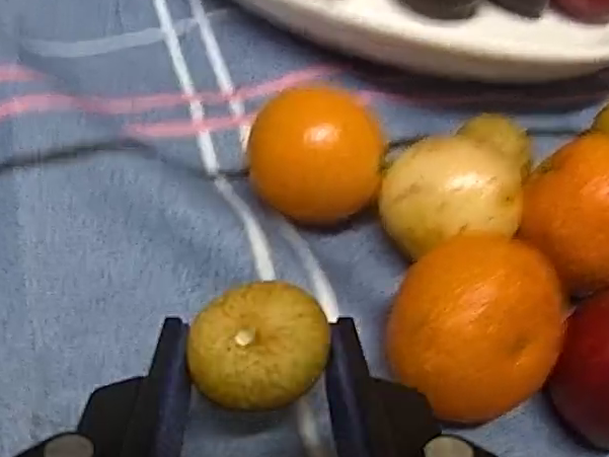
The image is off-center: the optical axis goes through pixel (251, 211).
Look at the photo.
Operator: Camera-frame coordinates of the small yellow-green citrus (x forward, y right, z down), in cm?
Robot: (10.5, 0.1, 2.9)
